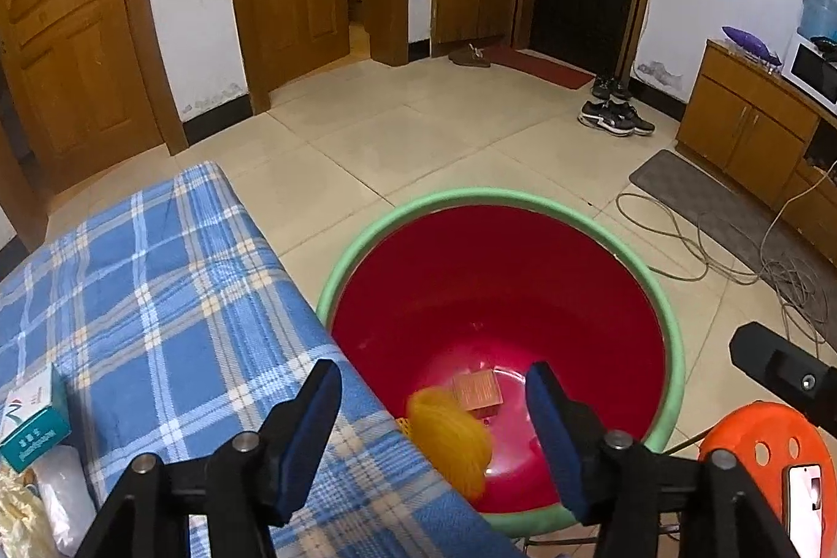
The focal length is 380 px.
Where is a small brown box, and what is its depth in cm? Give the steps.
Location: (476, 390)
Endpoints: (472, 372), (483, 418)
Size in the image = √((483 - 472)² + (418 - 372)²) = 47 px
Actual size ≈ 5.3 cm
Distance from the camera = focal length · actual size / size in the image = 380 · 5.3 / 47 = 42.9 cm
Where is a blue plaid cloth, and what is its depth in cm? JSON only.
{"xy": [167, 294], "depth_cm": 20.5}
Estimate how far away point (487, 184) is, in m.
1.22
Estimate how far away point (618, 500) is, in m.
0.06
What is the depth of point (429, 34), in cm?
199.9
